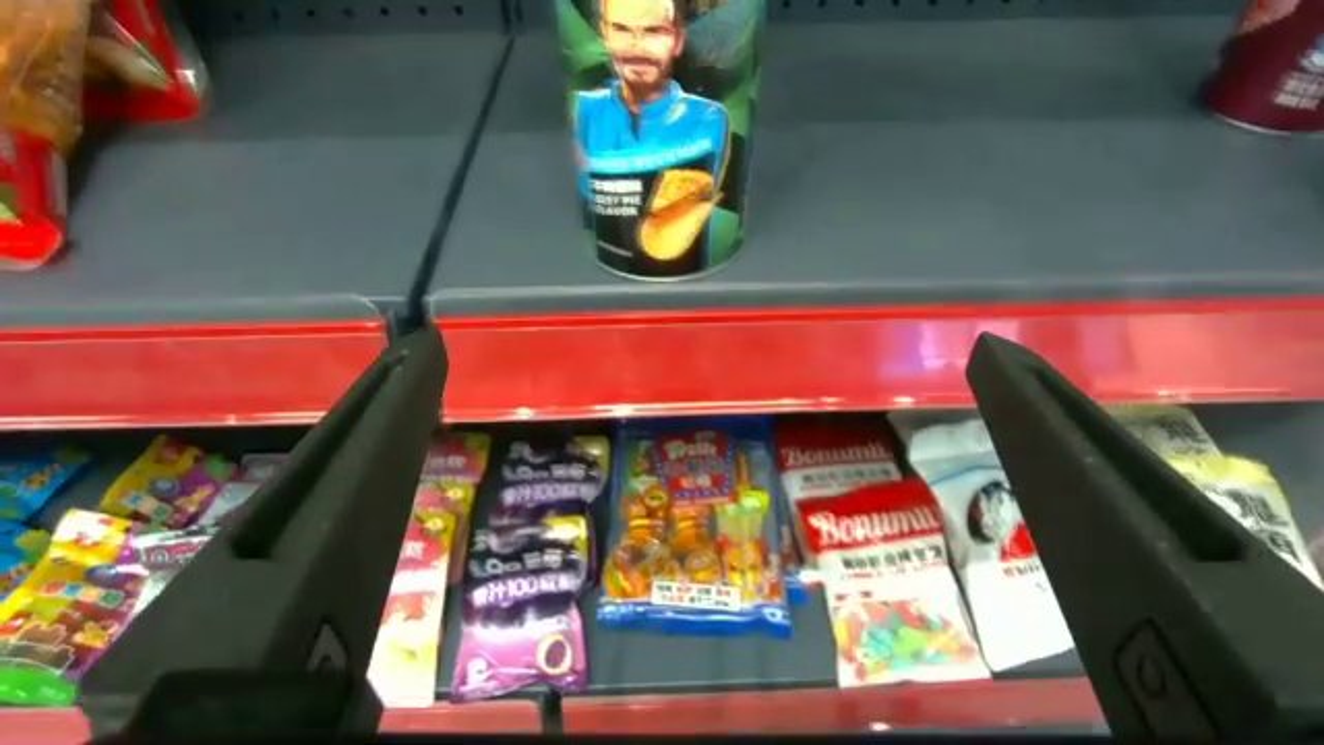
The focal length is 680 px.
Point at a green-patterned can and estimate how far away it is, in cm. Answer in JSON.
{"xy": [658, 54], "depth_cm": 18.9}
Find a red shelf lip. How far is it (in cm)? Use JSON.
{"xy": [985, 704], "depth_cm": 54.8}
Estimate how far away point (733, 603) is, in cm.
56.0
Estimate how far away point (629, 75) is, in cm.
19.5
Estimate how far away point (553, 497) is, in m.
0.624
